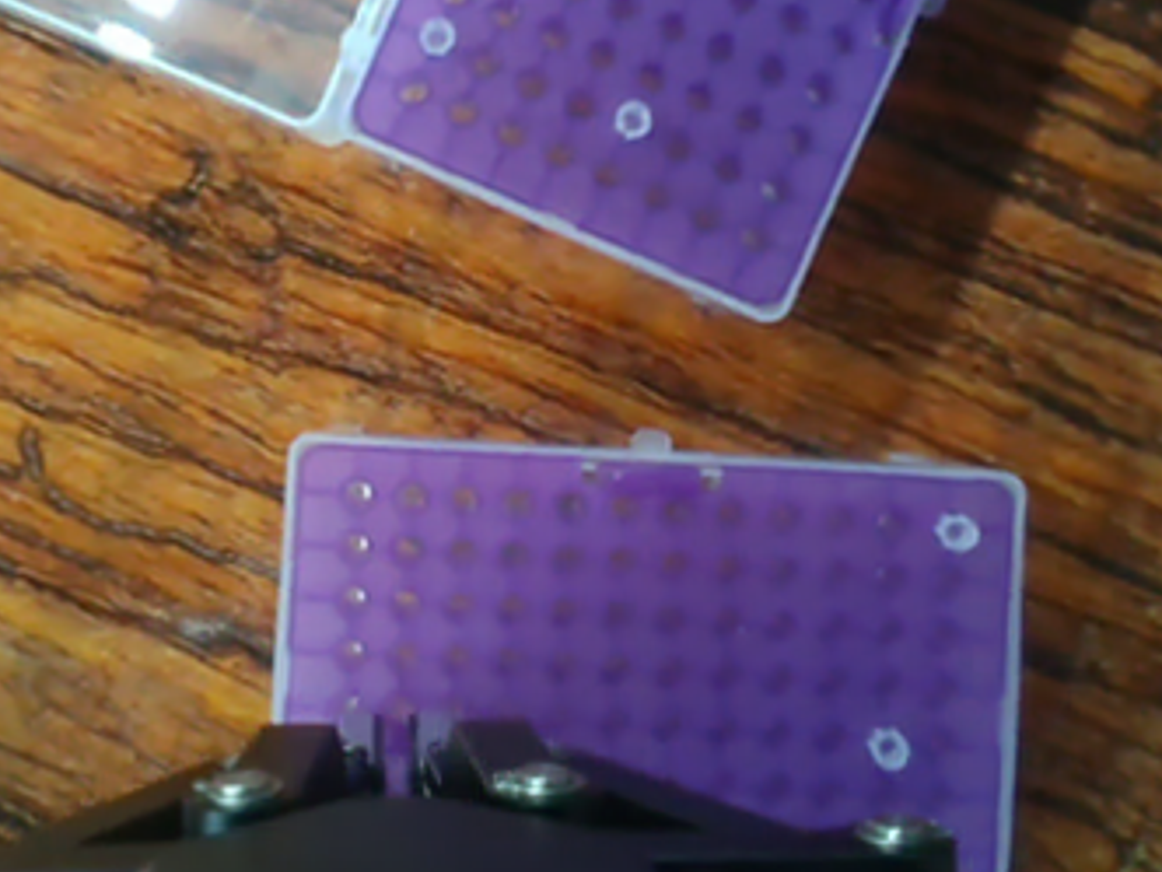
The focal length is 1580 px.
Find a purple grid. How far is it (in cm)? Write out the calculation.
Location: (719, 614)
Edges: (277, 663), (1014, 712)
Size in the image = sqrt((1014 - 277)**2 + (712 - 663)**2) = 739 px
Real size ~ 12.4 cm
Distance = focal length * real size / size in the image = 1580 * 12.4 / 739 = 26.5 cm
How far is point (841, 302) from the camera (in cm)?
30.7
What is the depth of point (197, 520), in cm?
30.8
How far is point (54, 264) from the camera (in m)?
0.309
